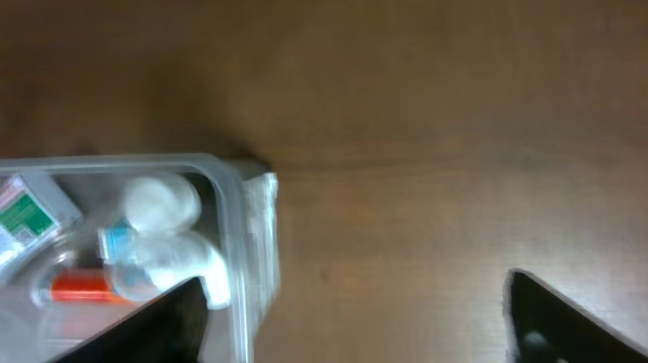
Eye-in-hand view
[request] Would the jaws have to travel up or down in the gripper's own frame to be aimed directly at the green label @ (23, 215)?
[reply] Down.
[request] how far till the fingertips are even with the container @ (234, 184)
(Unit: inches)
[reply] 3.9 in.
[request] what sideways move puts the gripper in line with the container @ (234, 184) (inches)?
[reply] Left: 2.4 in.
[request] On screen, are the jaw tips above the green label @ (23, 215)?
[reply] No.
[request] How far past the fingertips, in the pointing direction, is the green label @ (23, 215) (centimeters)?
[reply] 16.0 cm.
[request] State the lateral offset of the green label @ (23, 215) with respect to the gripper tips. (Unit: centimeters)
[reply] Left: 25.4 cm.
